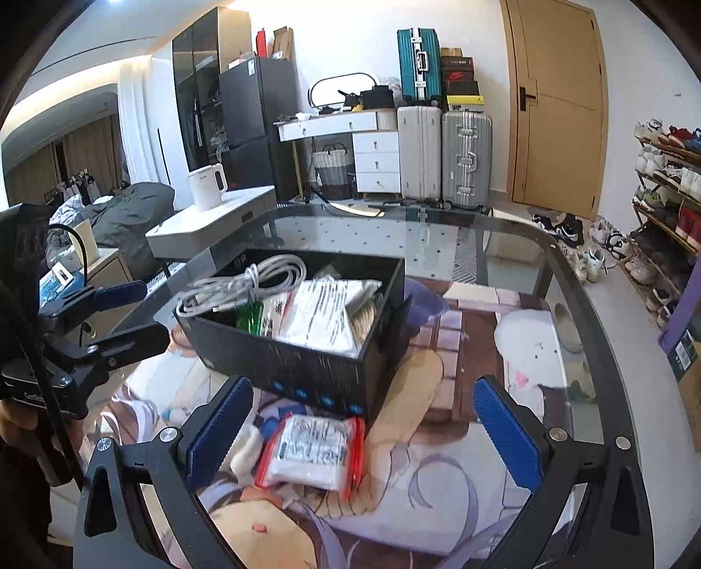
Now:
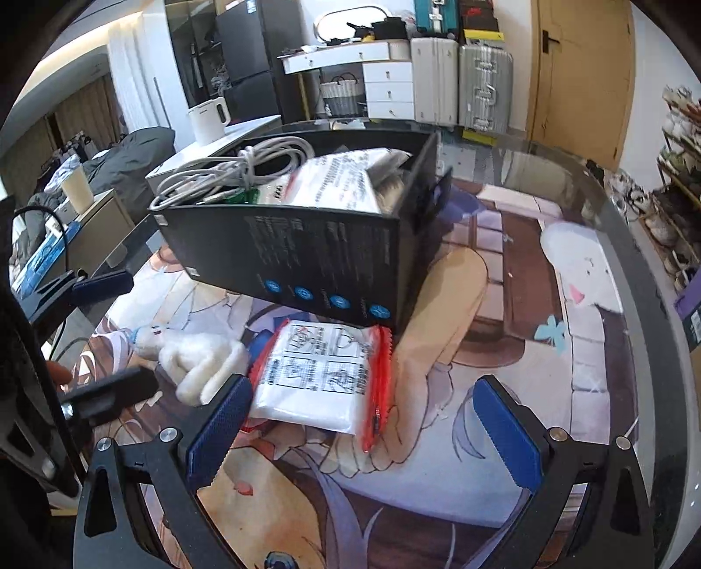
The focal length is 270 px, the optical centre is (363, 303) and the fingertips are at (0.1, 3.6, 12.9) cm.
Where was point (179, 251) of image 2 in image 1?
[198, 348]
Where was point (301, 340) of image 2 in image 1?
[301, 429]
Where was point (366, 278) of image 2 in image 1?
[345, 388]
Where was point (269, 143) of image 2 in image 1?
[271, 261]
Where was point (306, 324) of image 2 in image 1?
[304, 418]
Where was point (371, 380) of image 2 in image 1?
[349, 457]
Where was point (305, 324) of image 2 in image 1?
[303, 417]
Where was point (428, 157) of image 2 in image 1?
[397, 280]
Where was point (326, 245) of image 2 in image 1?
[317, 367]
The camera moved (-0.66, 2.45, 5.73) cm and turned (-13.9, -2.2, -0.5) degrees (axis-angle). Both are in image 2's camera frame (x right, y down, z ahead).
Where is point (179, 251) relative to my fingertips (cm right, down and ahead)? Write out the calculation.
Same point in image 1: (198, 348)
Lens distortion: too large to triangulate
Depth ≈ 16.3 cm
Right of the camera ≈ -13.6 cm
Down from the camera ≈ -3.8 cm
Offset = (right, down, depth) - fingertips = (-13.6, -3.8, 16.3) - (0.1, 3.6, 12.9) = (-13.7, -7.4, 3.4) cm
Is that point where the fingertips would close? no
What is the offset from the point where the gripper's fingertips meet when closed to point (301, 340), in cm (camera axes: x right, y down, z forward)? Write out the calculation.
Same point in image 1: (301, 429)
Lens distortion: too large to triangulate
Depth ≈ 12.0 cm
Right of the camera = (x - centre x) · depth / focal length = (301 - 363) · 12.0 / 270 = -2.8 cm
Down from the camera = (y - centre y) · depth / focal length = (340 - 303) · 12.0 / 270 = 1.6 cm
Offset = (right, down, depth) - fingertips = (-2.8, 1.6, 12.0) - (0.1, 3.6, 12.9) = (-2.9, -2.0, -0.9) cm
Is that point where the fingertips would close? no
